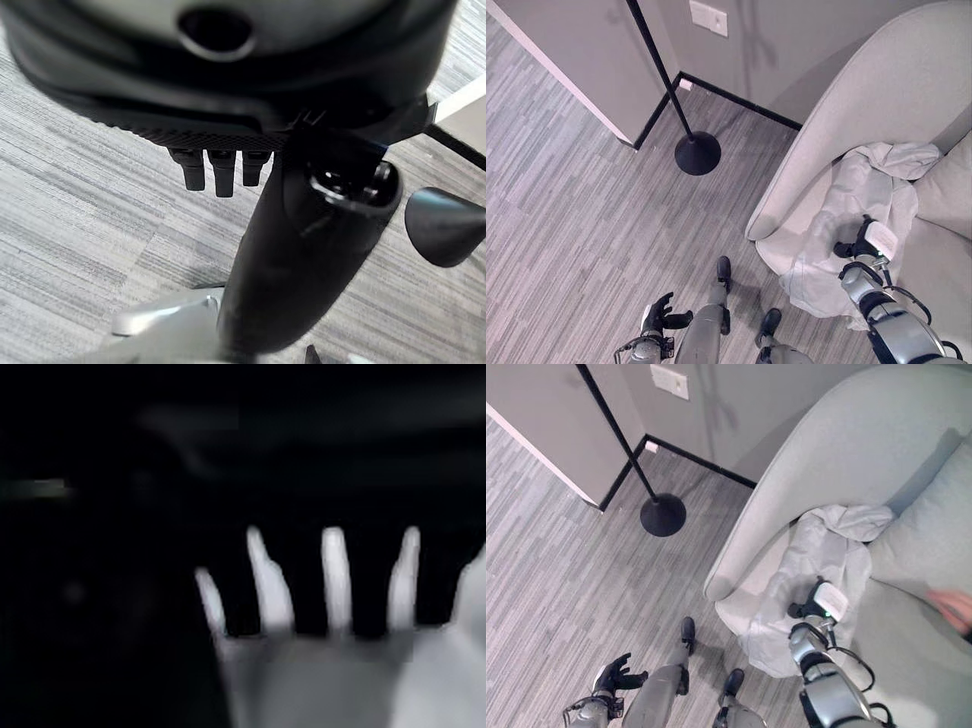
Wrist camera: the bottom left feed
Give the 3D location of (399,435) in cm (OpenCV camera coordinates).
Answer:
(1.6, -1.1, 5.7)

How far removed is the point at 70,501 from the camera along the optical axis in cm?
7.0

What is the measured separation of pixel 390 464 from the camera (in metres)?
0.060

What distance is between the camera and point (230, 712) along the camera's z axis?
0.083 m

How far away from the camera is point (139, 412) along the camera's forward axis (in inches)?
2.30

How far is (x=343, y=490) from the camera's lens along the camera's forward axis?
6.5 centimetres

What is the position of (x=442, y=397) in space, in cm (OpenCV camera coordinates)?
(1.9, -1.4, 5.3)

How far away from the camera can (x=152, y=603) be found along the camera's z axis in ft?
0.218

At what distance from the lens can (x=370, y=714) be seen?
98mm

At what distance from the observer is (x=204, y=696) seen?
0.241 ft

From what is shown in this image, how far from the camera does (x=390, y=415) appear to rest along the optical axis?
55mm
